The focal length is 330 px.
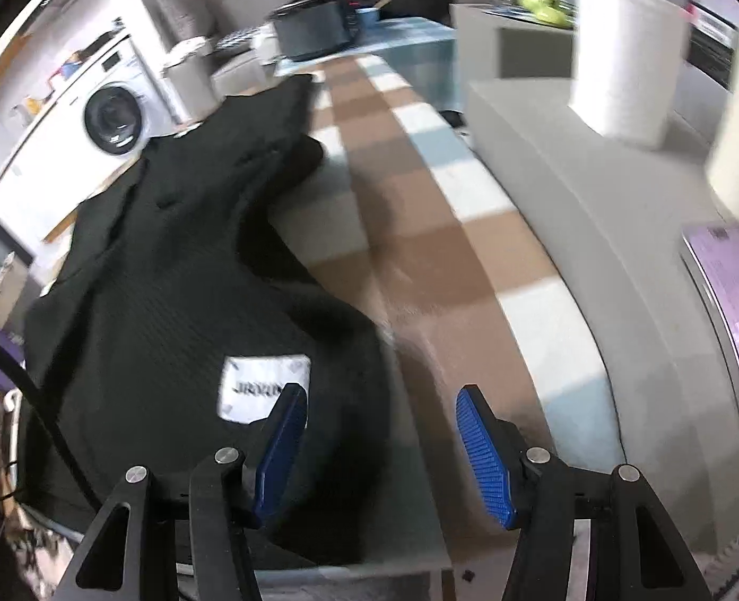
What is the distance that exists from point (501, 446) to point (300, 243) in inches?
8.35

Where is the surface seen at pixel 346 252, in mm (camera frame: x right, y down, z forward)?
(-17, -35, 233)

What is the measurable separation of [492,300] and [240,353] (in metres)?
0.167

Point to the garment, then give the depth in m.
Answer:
[165, 286], 0.260 m

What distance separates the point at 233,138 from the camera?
14.47 inches

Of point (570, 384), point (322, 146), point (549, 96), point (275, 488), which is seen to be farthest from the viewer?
point (322, 146)

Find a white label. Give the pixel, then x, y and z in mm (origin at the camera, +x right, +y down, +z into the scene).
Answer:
[263, 389], at (-65, 55, 188)

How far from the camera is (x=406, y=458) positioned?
0.502 feet

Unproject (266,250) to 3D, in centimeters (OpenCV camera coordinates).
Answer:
(-7.6, -3.7, 22.8)

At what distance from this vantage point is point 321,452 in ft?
0.515

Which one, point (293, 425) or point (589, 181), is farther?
point (589, 181)

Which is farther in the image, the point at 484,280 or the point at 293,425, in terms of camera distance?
the point at 484,280

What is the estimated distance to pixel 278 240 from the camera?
9.77 inches

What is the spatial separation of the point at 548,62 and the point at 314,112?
592 mm

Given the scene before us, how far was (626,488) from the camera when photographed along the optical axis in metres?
0.050

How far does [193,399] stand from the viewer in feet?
0.640

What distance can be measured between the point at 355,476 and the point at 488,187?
0.744ft

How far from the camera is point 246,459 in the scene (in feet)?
0.244

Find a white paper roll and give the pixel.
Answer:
[627,47]

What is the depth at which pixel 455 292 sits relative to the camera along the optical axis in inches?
7.72

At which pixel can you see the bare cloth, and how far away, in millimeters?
(420, 222), 233 millimeters
